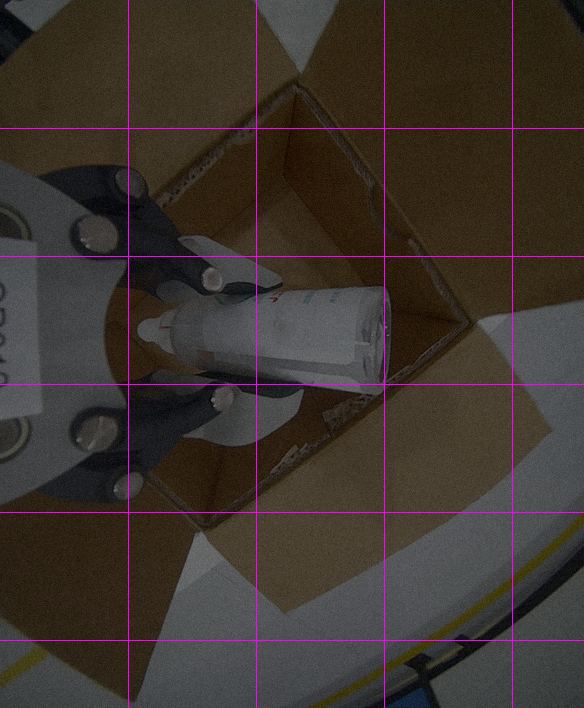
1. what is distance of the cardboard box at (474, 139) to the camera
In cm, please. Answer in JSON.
{"value_cm": 12.4}
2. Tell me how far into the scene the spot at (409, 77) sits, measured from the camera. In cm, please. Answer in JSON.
{"value_cm": 12.4}
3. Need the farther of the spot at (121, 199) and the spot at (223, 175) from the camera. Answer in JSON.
{"value": "spot at (223, 175)"}
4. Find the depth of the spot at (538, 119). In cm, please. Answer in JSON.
{"value_cm": 10.0}
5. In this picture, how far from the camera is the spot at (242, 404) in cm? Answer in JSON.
{"value_cm": 9.4}
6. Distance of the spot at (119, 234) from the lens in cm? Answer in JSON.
{"value_cm": 6.0}
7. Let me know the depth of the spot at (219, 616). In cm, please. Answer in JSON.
{"value_cm": 129.3}
